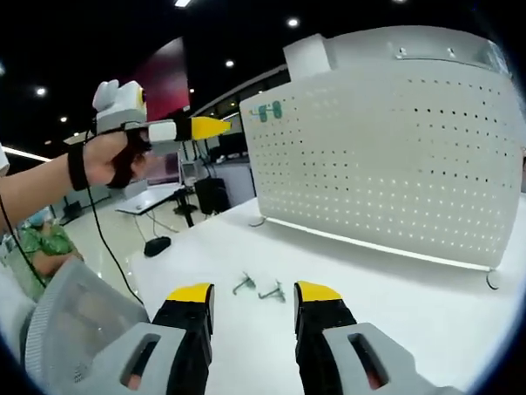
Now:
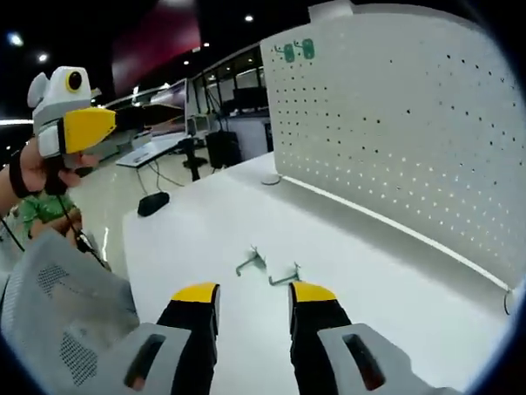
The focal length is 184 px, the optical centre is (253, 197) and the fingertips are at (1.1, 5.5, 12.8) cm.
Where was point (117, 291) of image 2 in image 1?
[135, 315]
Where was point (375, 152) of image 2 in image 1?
[350, 189]
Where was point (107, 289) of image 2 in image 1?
[127, 312]
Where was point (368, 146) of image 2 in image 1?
[343, 186]
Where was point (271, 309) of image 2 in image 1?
[261, 316]
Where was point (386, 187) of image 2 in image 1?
[359, 217]
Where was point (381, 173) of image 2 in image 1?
[356, 206]
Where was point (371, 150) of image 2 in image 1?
[346, 188]
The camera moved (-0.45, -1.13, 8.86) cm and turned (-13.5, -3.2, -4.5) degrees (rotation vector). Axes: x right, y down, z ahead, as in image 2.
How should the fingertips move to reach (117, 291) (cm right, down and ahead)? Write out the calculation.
Match in image 1: (135, 315)
Lens distortion: too large to triangulate
Depth: about 19.8 cm
Right of the camera: about -21.1 cm
Down from the camera: about 14.5 cm
From the fingertips = (right, down, depth) - fingertips = (-21.1, 14.5, 19.8) - (1.1, 5.5, 12.8) = (-22.2, 9.0, 7.0) cm
Between the fingers? no
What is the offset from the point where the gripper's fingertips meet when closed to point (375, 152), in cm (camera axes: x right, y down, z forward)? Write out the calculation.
Match in image 1: (350, 189)
Lens distortion: too large to triangulate
Depth: about 25.5 cm
Right of the camera: about 20.6 cm
Down from the camera: about -7.7 cm
From the fingertips = (right, down, depth) - fingertips = (20.6, -7.7, 25.5) - (1.1, 5.5, 12.8) = (19.5, -13.2, 12.7) cm
Between the fingers? no
